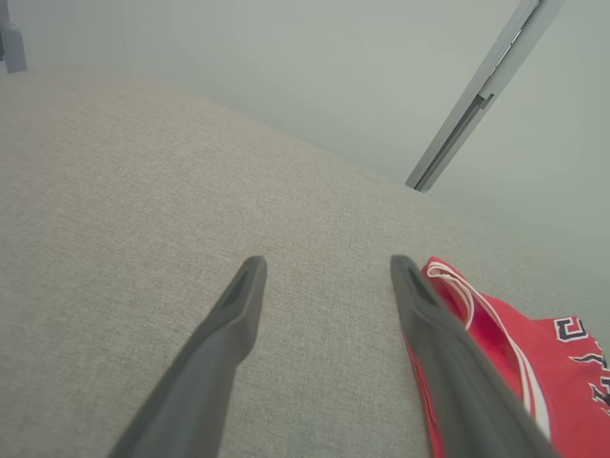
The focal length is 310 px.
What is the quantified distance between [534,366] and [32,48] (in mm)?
1088

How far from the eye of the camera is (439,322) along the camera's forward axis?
0.236 ft

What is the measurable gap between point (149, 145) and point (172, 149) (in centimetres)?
2.0

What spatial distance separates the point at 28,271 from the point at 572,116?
36.87 inches

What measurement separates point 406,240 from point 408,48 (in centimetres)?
50.0

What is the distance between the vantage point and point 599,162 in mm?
688

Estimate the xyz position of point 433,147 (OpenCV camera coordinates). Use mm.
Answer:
(315, -199, 744)

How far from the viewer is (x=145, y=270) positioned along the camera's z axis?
205mm

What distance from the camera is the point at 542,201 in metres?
0.771

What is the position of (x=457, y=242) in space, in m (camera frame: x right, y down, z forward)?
(0.188, 0.016, 0.367)

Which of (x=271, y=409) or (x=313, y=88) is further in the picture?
(x=313, y=88)

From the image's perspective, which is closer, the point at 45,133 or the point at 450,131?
the point at 45,133

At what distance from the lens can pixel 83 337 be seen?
0.169 meters

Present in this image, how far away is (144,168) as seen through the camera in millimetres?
277

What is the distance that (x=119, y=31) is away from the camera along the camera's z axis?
694 millimetres

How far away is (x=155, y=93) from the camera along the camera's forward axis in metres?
0.408

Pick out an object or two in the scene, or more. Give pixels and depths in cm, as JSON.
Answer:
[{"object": "garment", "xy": [537, 376], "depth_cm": 21.6}]

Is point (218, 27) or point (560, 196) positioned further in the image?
point (560, 196)
